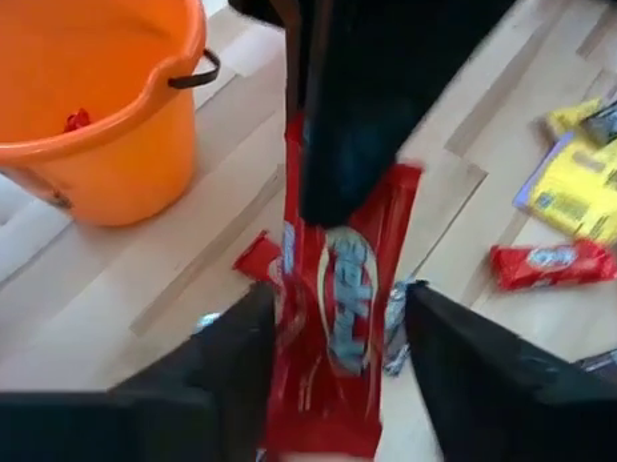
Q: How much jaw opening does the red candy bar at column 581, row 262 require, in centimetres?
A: 2.6 centimetres
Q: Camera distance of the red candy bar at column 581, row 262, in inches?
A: 11.9 inches
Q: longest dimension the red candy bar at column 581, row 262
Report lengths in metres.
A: 0.088 metres
